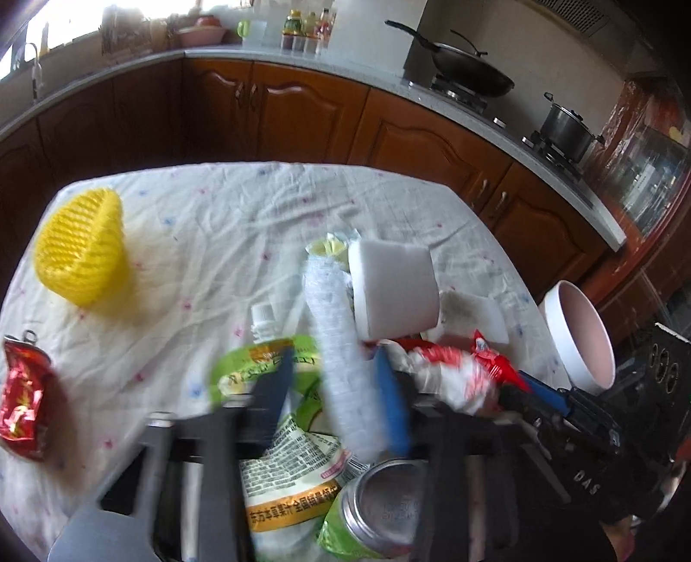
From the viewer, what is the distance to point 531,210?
0.606m

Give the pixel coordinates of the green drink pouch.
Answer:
[277,437]

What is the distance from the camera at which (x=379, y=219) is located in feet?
1.008

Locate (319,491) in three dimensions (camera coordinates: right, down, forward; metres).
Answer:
(-0.007, 0.103, 0.104)

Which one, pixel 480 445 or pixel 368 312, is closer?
pixel 480 445

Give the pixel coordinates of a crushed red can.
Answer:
[22,402]

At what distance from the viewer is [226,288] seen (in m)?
0.206

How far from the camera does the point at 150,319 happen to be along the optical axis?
0.171 meters

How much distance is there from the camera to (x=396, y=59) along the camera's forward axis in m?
0.715

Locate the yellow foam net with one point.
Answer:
[82, 251]

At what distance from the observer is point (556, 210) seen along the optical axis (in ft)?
1.820

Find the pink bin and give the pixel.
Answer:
(579, 337)

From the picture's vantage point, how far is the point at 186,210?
0.814 feet

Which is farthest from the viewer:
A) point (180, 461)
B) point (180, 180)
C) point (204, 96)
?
point (204, 96)

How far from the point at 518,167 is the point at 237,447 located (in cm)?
81.6

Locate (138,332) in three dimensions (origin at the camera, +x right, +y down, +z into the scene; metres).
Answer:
(-0.148, 0.037, 0.162)

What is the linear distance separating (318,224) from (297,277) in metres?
0.076

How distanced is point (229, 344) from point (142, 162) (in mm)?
1235

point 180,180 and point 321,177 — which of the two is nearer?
point 180,180

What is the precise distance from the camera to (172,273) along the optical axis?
7.89 inches

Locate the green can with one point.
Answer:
(372, 515)

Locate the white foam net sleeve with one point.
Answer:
(333, 342)

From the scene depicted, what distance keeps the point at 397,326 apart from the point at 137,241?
0.246 m
